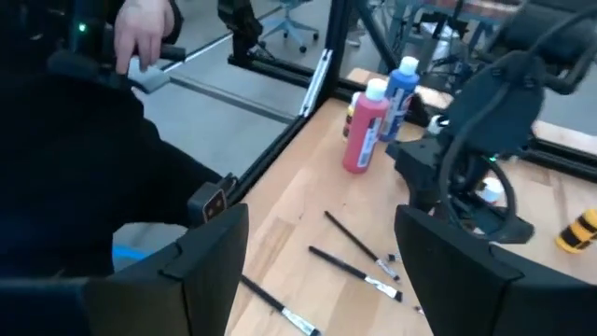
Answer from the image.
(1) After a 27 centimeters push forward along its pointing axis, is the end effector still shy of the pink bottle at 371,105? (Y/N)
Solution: Y
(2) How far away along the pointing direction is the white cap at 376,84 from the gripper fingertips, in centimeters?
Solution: Approximately 36 centimeters
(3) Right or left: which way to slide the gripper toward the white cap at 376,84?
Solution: Right
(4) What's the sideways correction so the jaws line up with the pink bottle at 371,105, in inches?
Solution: Right 4 inches
